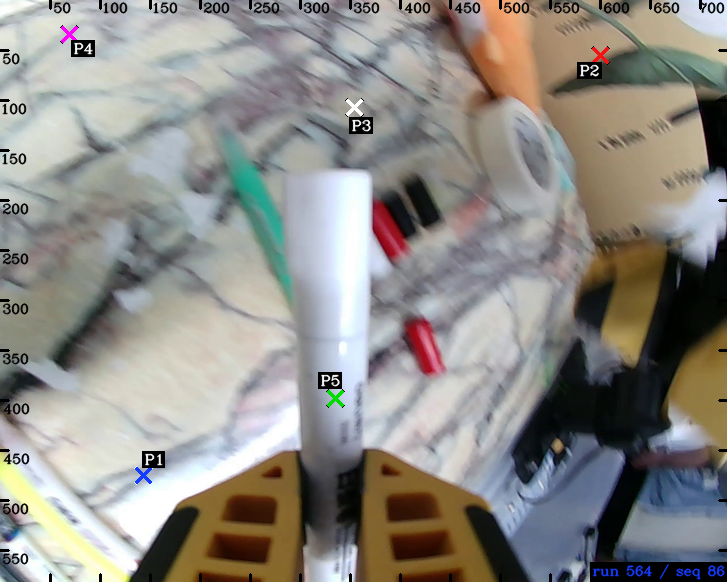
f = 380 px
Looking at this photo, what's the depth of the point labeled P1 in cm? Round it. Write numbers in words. Fifteen centimetres
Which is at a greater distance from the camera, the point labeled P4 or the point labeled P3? The point labeled P3
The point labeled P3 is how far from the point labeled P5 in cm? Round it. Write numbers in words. Twenty-two centimetres
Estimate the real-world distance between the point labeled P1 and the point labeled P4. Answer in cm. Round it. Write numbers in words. Twenty-five centimetres
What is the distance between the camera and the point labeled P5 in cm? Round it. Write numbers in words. Seven centimetres
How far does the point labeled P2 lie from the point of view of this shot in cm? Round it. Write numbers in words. Thirty-six centimetres
